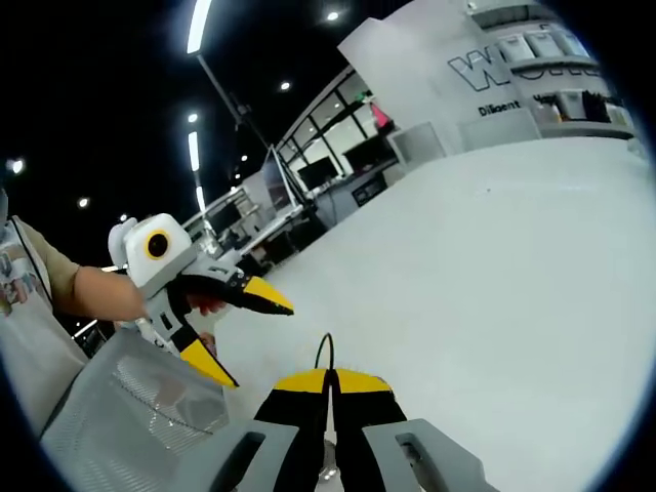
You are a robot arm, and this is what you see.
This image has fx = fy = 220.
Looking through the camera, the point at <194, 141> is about 214.0 centimeters away.
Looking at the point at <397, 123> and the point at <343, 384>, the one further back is the point at <397, 123>.
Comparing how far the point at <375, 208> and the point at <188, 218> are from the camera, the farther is the point at <188, 218>.
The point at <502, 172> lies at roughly 39.0 centimeters from the camera.
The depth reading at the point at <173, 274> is 17.8 centimeters.
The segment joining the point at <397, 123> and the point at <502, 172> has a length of 195.9 centimeters.
